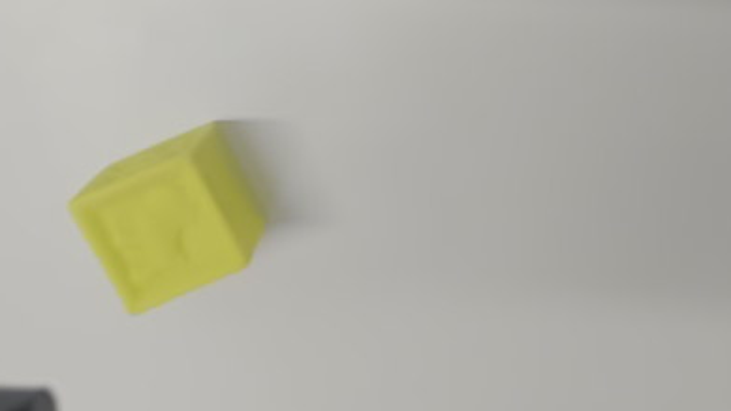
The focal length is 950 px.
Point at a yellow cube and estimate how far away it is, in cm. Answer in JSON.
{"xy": [170, 218], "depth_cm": 38.3}
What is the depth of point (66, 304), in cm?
44.4
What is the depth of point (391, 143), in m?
0.428
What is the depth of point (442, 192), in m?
0.435
